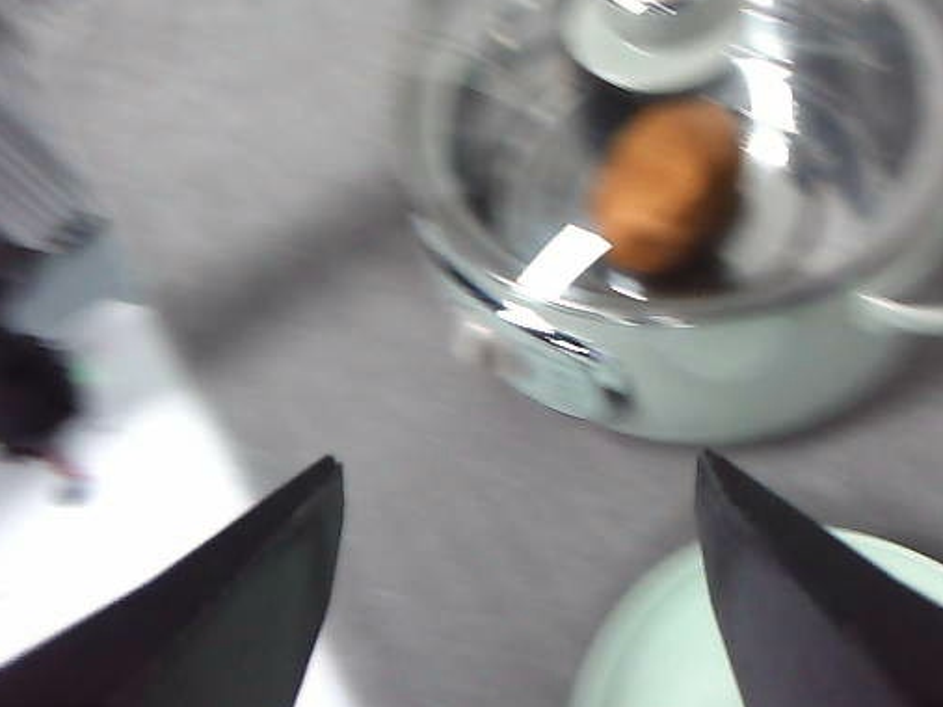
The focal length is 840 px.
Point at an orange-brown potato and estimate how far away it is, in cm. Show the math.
Location: (663, 198)
Opposite edges: (594, 186), (735, 186)
Apparent span = 735 - 594 = 141 px
Physical span ≈ 6.6 cm
Distance = focal length · physical span / apparent span = 840 · 6.6 / 141 = 39.3 cm
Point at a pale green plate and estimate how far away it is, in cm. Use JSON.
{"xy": [655, 672], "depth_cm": 35.8}
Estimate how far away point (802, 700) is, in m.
0.089
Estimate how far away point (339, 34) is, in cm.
63.2
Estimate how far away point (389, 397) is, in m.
0.465
